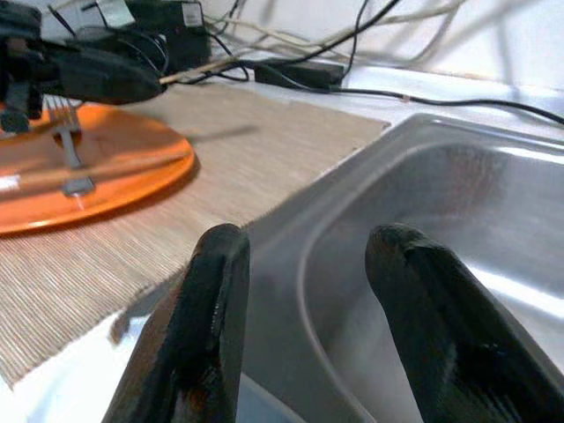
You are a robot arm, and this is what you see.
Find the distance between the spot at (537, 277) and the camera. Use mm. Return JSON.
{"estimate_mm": 384}

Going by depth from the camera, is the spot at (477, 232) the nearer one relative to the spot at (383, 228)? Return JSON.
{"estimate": false}

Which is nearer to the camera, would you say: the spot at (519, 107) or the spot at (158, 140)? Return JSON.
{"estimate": "spot at (158, 140)"}

